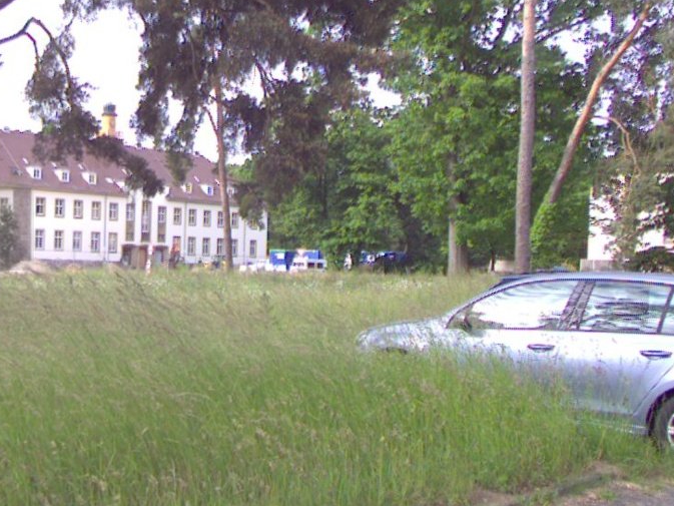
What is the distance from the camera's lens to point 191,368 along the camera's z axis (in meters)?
5.73

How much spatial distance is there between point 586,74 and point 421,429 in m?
61.6

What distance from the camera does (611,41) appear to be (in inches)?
2302

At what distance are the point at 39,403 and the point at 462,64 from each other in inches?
2162

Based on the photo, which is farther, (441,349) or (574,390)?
(574,390)

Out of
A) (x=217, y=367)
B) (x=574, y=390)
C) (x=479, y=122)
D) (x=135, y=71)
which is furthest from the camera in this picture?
(x=479, y=122)

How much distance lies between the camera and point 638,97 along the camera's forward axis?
59.0 meters

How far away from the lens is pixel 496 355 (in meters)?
7.94

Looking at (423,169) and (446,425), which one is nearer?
(446,425)

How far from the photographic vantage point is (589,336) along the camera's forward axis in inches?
310

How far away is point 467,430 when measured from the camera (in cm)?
667

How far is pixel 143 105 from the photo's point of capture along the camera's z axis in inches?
607

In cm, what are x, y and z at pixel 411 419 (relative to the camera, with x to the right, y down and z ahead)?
(43, 100, 644)

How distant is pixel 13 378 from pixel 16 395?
0.31ft

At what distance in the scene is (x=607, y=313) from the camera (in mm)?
8917

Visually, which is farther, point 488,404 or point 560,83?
point 560,83

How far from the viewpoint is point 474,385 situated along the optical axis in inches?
250

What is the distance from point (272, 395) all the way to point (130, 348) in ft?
2.67

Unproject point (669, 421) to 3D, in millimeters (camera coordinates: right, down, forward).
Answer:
(2399, 1219, 8159)

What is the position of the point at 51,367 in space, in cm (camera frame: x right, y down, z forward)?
(-148, 58, 504)

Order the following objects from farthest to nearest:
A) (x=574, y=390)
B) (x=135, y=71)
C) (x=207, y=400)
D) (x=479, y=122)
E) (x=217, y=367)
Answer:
(x=479, y=122) → (x=135, y=71) → (x=574, y=390) → (x=217, y=367) → (x=207, y=400)

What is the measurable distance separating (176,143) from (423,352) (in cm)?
5996

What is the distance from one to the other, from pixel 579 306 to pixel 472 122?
49.4 metres
